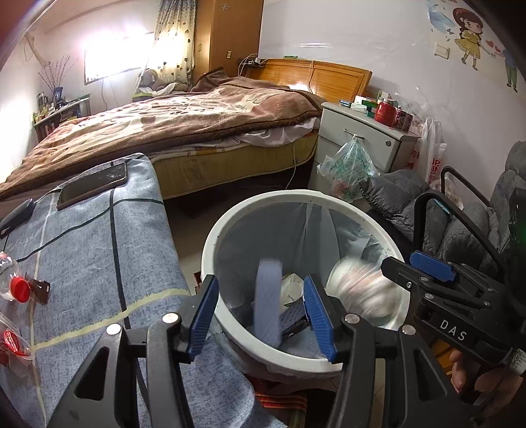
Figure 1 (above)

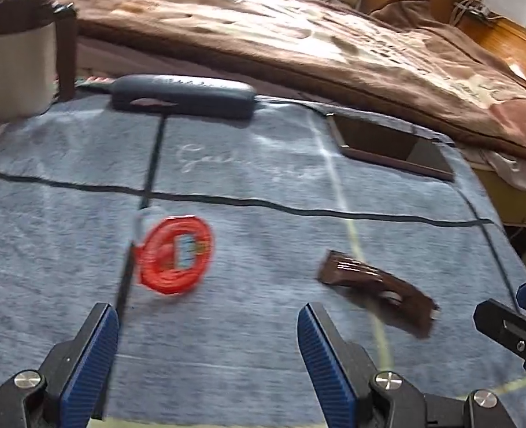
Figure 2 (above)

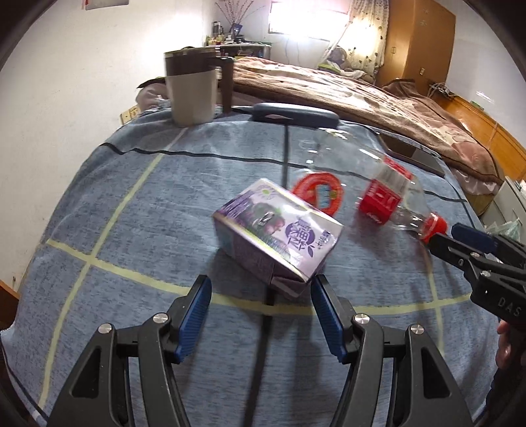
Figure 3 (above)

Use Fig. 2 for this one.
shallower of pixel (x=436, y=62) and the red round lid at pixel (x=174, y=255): the red round lid at pixel (x=174, y=255)
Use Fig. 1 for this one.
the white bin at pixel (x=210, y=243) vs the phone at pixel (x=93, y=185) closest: the white bin
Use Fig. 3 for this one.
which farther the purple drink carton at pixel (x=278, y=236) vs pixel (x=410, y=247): pixel (x=410, y=247)
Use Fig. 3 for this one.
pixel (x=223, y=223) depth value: 12 cm
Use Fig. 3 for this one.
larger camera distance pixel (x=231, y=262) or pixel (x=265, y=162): pixel (x=265, y=162)
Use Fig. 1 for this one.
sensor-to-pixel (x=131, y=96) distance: 174 cm
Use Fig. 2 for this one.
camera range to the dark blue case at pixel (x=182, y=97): 33 cm
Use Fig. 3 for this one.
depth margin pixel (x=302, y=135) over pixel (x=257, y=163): 5 cm
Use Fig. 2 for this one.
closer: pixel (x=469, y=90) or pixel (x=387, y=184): pixel (x=387, y=184)
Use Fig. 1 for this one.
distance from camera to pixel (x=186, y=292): 17 cm
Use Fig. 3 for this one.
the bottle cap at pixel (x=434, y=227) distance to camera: 13 cm
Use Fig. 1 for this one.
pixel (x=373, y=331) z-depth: 6 cm
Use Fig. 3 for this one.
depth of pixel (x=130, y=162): 21 cm
